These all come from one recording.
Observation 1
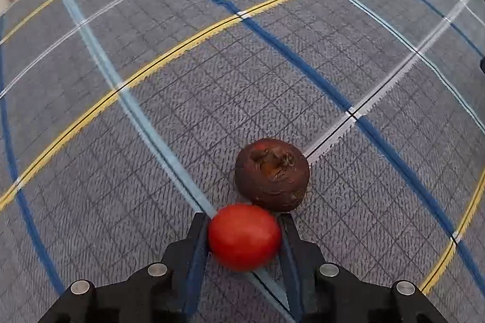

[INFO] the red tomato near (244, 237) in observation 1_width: 0.03 m
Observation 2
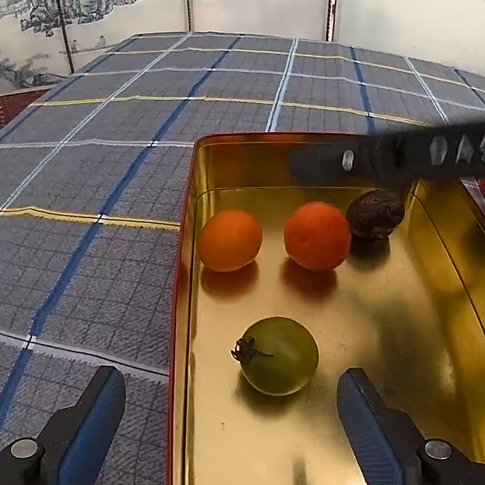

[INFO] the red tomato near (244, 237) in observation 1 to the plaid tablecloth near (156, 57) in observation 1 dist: 0.13 m
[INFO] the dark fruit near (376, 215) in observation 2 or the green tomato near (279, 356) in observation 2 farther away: the dark fruit
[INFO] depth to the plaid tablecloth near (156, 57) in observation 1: 0.16 m
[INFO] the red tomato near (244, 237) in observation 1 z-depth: 0.10 m
